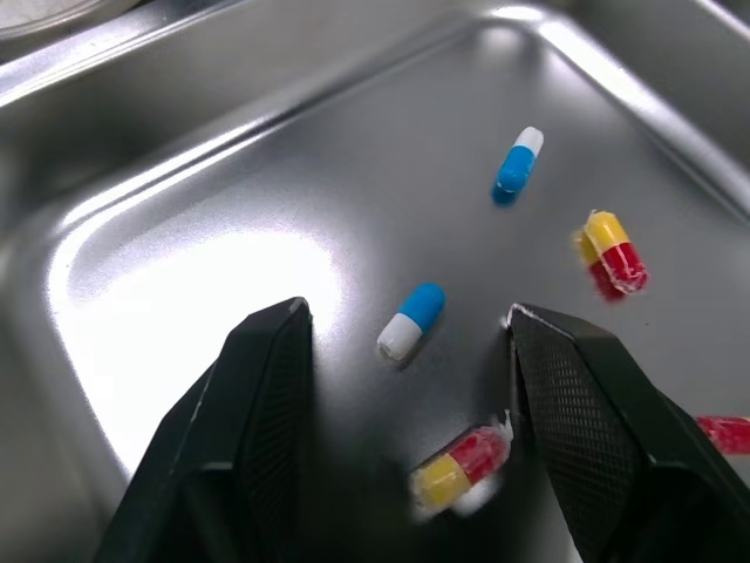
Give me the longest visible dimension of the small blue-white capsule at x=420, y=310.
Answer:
2.0 centimetres
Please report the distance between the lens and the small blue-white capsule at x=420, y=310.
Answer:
10.5 centimetres
